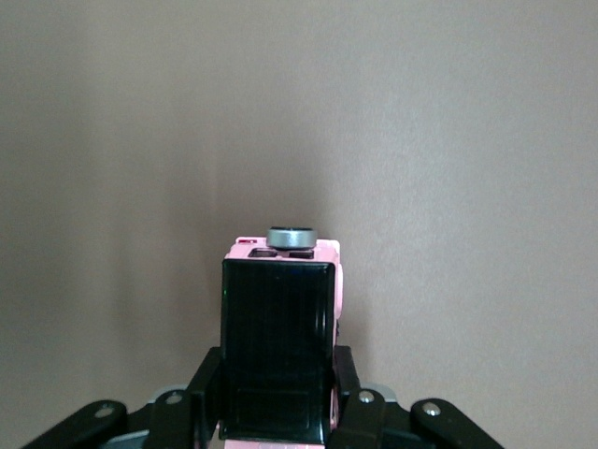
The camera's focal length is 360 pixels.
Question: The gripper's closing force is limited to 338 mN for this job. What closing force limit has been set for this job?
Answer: The closing force limit is 338 mN.

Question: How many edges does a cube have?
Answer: A cube has 12 edges.

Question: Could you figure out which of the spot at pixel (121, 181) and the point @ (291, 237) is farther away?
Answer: spot at pixel (121, 181)

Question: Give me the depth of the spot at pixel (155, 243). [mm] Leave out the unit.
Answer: 185

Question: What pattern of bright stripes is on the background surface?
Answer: None; the background is plain.

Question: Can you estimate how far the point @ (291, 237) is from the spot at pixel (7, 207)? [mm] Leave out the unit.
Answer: 156

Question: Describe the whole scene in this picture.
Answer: A plain greyish-beige surface fills most of the view, with soft shadows across it. At the bottom, black mechanical arms spread out on either side of a glossy black block with pink parts around it and a round silver piece on top.

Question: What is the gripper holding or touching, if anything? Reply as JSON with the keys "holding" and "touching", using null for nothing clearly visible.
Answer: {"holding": null, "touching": null}

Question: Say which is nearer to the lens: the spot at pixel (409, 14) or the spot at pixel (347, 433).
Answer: spot at pixel (347, 433)

